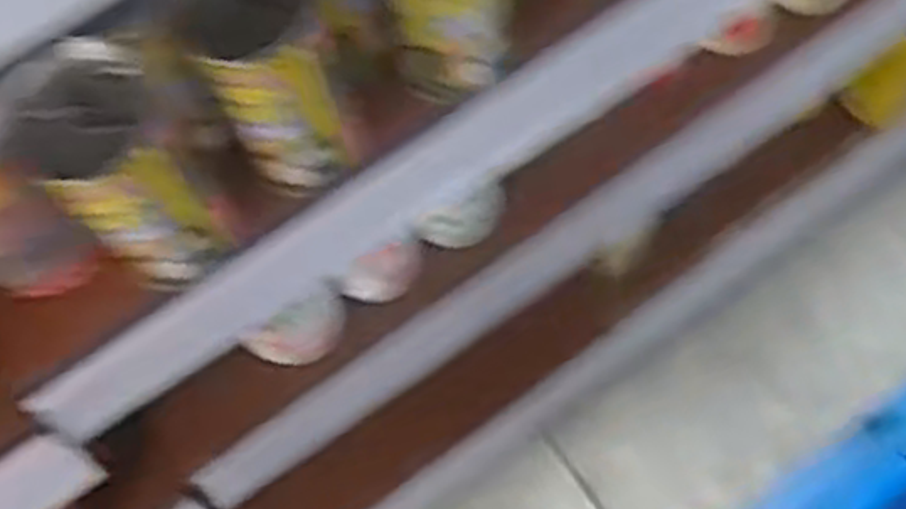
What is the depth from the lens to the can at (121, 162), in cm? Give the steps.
Opposite edges: (43, 53), (201, 276)
True span parallel to the image plane ≈ 10.6 cm
Span in the image = √((201 - 43)² + (276 - 53)²) = 273 px
Focal length ≈ 1240 px
Distance from the camera = focal length × true span / span in the image = 1240 × 10.6 / 273 = 48.1 cm
